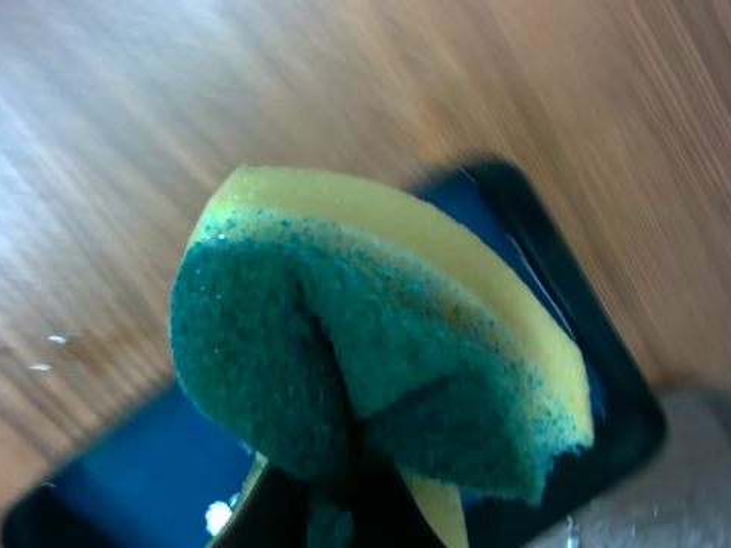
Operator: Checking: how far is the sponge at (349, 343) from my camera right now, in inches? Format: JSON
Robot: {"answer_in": 2.8}
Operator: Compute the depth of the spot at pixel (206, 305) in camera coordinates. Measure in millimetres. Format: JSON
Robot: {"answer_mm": 68}
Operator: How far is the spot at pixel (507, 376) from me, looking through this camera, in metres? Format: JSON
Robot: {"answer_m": 0.071}
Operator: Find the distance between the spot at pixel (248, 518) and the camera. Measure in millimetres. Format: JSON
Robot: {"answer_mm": 60}
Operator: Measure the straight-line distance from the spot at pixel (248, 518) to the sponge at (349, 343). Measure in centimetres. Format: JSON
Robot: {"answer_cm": 2.6}
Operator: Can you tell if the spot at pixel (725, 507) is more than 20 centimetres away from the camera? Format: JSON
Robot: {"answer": true}
